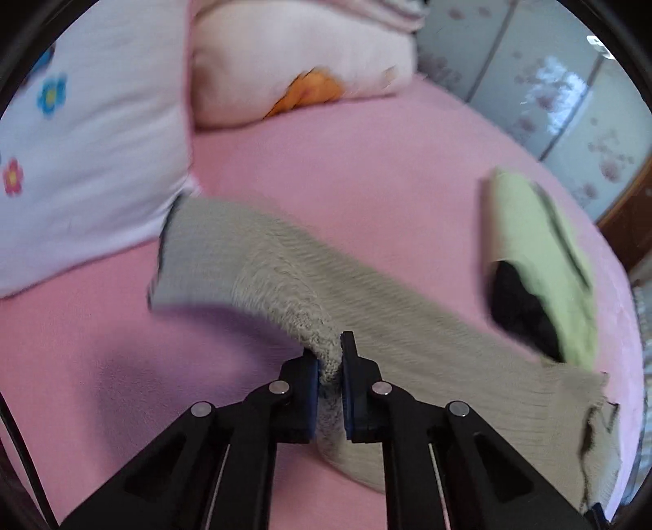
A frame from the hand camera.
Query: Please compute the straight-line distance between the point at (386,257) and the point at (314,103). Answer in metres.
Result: 0.314 metres
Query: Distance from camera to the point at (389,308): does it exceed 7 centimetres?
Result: yes
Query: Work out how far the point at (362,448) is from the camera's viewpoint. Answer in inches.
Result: 4.7 inches
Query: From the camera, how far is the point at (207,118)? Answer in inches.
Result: 9.7 inches
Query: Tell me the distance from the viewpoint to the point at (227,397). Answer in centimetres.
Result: 12.4 centimetres
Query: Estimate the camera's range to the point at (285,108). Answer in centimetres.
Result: 30.8 centimetres
